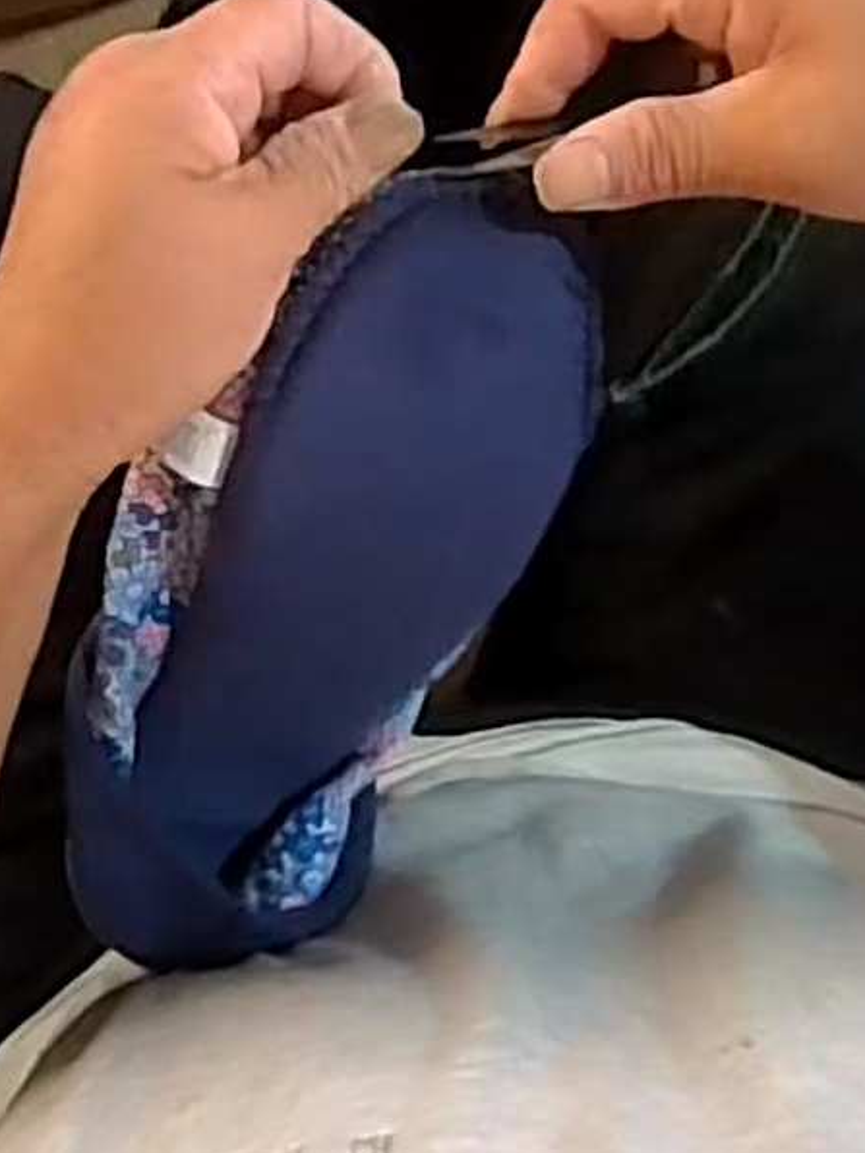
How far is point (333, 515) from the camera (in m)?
0.37
